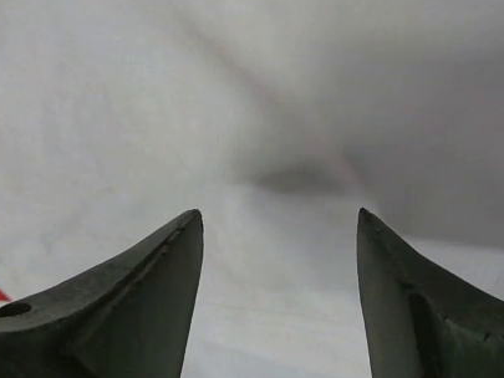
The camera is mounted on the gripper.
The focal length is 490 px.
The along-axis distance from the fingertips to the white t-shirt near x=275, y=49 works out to 4.3 cm.
